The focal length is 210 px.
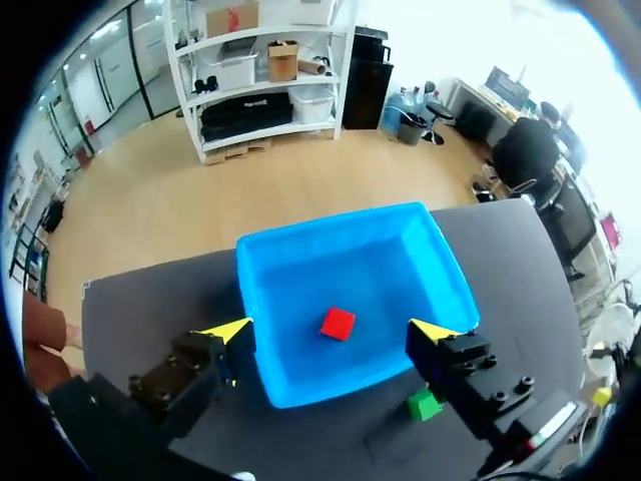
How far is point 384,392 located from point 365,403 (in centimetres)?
2.6

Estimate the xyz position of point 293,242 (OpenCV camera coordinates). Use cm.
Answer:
(-3.9, -0.4, 22.6)

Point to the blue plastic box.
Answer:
(299,386)

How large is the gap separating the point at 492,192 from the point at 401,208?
72.35 inches

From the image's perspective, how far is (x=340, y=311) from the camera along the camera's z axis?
0.213 meters

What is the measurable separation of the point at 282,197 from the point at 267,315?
1.080 m

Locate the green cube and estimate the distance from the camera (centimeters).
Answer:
(424,405), 16.7 centimeters

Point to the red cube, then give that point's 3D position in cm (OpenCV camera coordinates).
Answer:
[339,324], at (0.9, 8.1, 20.6)

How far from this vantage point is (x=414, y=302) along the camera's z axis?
0.837 feet

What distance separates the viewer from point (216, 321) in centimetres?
22.6

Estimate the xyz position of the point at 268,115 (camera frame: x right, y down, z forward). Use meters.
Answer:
(-0.450, -0.951, 1.293)

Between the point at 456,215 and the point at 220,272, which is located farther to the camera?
the point at 456,215

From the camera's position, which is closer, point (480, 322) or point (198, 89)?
point (480, 322)

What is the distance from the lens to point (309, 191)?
4.142 ft

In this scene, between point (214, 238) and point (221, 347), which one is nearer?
point (221, 347)

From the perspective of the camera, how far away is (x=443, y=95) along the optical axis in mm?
1628

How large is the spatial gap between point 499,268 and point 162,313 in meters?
0.558

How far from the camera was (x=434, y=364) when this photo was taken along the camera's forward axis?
7.2 centimetres

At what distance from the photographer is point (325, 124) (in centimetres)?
144.0

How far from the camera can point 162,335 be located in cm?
20.2
